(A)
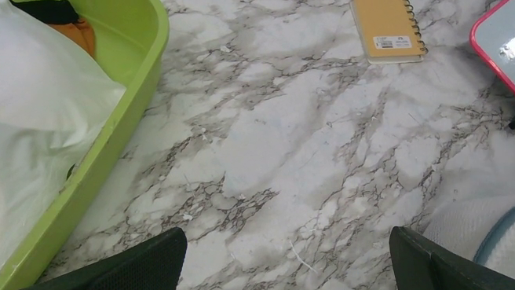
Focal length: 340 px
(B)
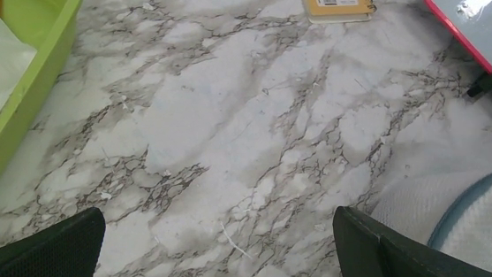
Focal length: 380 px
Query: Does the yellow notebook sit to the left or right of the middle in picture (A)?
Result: Right.
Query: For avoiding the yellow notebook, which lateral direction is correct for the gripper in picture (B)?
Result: Left.
